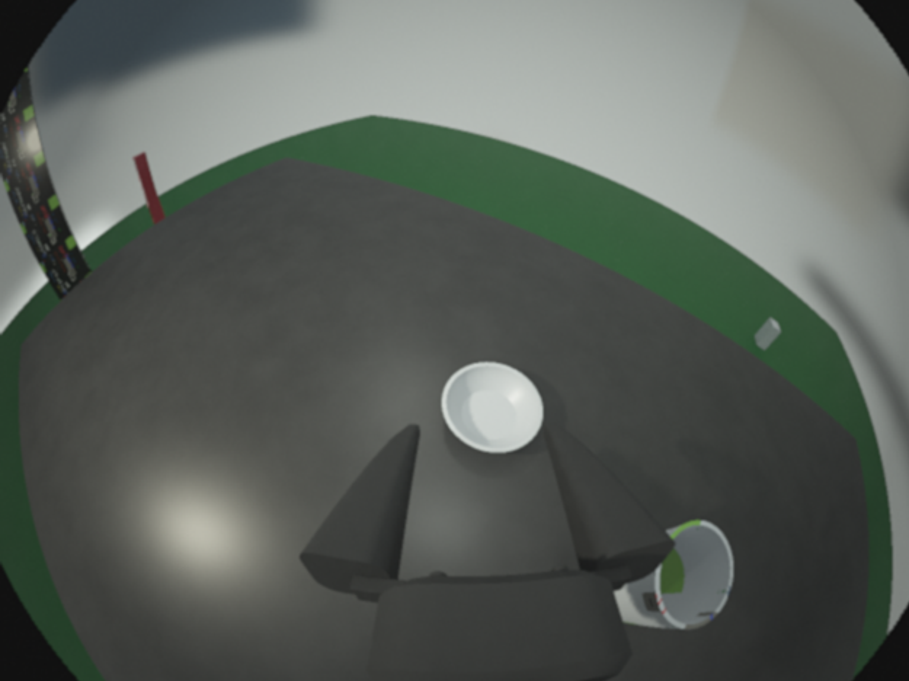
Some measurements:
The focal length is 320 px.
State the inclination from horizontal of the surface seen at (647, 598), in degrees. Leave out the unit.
89
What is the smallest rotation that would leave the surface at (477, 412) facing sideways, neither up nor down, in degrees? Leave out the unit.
90
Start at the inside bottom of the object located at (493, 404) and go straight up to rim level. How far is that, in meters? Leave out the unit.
0.02
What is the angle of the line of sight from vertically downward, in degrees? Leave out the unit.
41
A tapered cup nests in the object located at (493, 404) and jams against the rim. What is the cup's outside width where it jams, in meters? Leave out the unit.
0.09
